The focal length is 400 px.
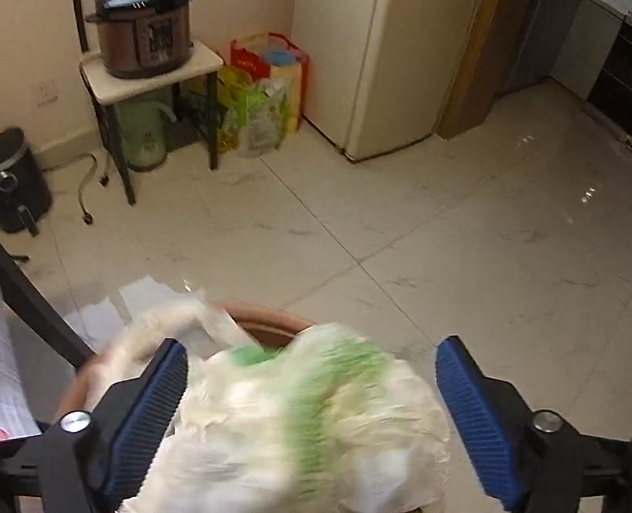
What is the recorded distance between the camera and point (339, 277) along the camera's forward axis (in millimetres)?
1179

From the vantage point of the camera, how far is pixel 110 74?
0.96m

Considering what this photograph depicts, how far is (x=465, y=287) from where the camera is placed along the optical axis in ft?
3.97

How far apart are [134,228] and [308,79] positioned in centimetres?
86.1

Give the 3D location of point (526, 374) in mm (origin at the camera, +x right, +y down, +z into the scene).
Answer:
(632, 360, 1046)

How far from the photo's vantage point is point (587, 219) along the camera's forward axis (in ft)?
4.96

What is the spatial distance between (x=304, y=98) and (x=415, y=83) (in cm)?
45.9

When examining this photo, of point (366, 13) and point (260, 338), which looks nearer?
point (260, 338)

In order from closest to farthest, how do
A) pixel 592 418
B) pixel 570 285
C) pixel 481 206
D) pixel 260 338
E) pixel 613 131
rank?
1. pixel 260 338
2. pixel 592 418
3. pixel 570 285
4. pixel 481 206
5. pixel 613 131

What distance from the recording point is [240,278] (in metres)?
1.14

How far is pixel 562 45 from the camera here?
2.06m

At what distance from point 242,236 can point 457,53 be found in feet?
3.46

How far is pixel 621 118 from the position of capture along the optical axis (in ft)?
6.47

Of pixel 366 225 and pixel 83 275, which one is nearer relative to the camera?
pixel 83 275

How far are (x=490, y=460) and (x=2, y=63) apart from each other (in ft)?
4.94

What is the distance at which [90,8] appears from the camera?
3.172ft

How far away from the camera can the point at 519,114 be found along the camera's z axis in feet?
6.43

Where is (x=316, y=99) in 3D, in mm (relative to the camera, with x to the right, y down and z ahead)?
(4, -607, 1463)

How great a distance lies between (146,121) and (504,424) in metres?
1.36

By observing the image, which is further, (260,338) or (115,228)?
(115,228)

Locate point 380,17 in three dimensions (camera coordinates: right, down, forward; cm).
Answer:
(19.3, -69.9, 101.3)

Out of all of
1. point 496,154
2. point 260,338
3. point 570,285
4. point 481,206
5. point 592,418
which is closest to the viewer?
point 260,338

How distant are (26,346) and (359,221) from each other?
1.13 metres
